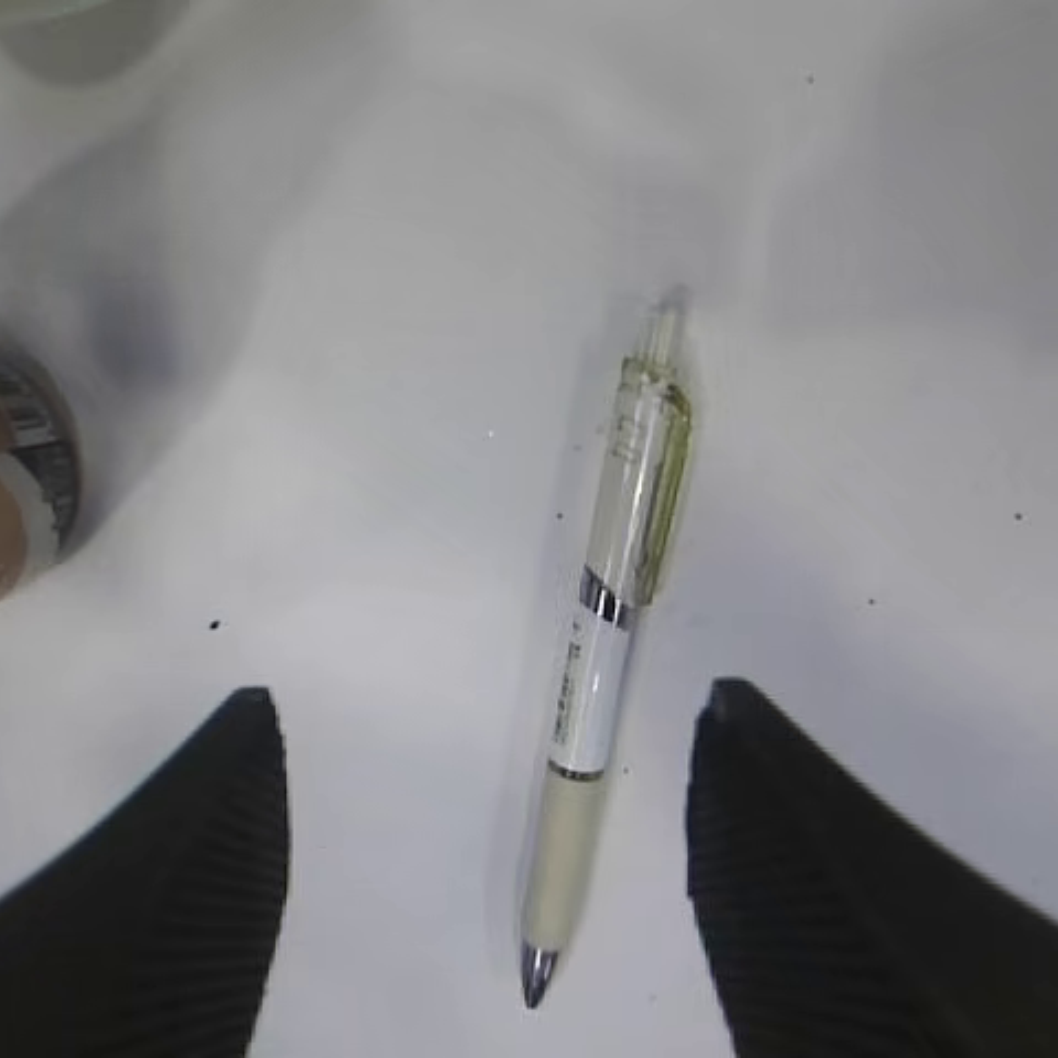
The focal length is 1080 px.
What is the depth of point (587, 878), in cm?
23.2
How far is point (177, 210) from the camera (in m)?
0.231
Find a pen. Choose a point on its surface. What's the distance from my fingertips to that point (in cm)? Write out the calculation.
Where the fingertips would meet: pixel (478, 713), depth ~ 12.1 cm
Pen: pixel (616, 631), depth ~ 21.6 cm
Forward = object depth - fingertip depth = 21.6 - 12.1 = 9.5 cm
Right of the fingertips ~ 2.7 cm
Down from the fingertips ~ 0.4 cm
Total distance = sqrt(forward**2 + right**2 + down**2) = sqrt(9.5**2 + 2.7**2 + 0.4**2) = 9.9 cm
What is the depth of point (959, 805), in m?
0.217
